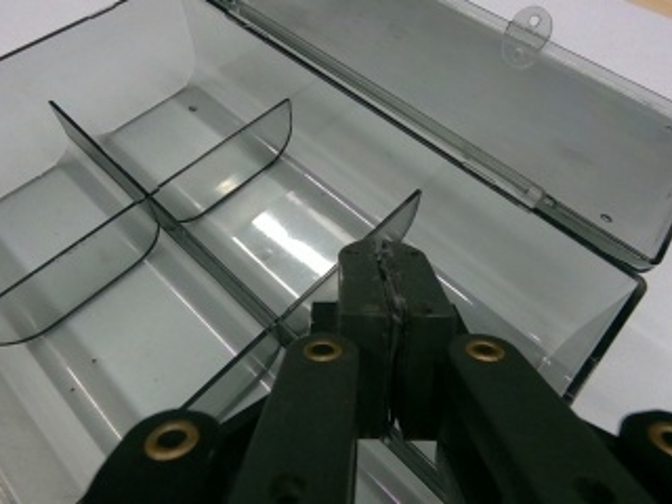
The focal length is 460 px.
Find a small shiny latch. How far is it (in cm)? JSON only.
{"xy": [530, 26], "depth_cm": 22.4}
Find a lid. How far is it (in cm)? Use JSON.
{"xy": [570, 137], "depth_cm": 18.7}
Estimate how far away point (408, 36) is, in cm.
21.9
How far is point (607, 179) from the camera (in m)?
0.18
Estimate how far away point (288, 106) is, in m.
0.16
